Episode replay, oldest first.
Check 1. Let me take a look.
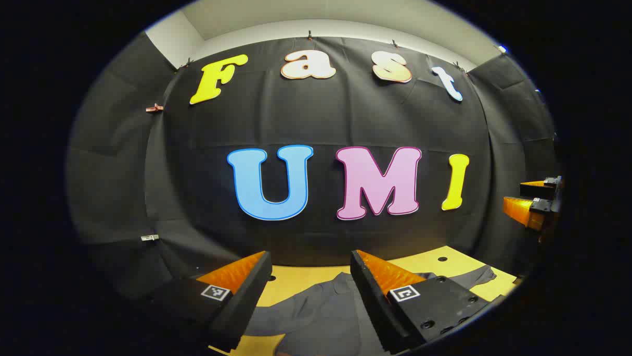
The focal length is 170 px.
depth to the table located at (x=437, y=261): 55.4 cm
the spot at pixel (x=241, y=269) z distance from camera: 9.9 cm
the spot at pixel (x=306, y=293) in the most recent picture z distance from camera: 50.0 cm
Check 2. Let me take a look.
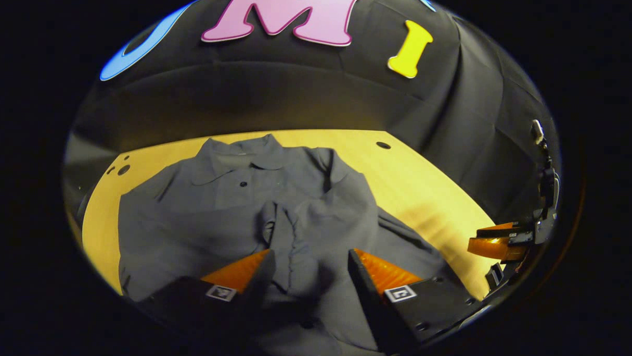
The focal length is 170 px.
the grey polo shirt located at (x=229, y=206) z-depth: 23.8 cm
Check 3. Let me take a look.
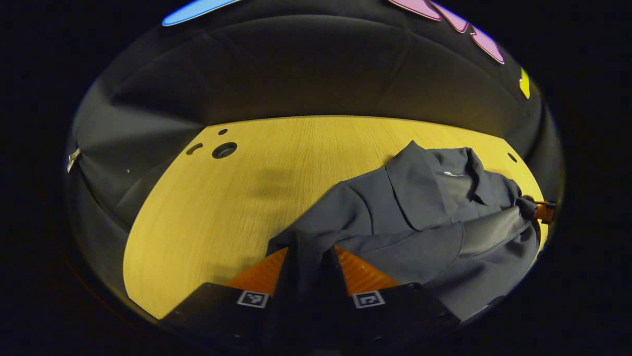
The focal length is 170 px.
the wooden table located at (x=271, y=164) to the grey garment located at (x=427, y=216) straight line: 23.0 cm
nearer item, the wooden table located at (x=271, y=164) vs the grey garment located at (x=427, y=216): The grey garment
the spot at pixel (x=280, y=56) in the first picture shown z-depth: 59.0 cm
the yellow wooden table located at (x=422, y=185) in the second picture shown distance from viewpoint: 35.9 cm
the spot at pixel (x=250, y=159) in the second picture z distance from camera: 33.3 cm
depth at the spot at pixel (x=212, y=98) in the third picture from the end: 57.5 cm
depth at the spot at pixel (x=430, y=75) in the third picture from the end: 55.9 cm
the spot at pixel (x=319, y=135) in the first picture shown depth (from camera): 59.8 cm
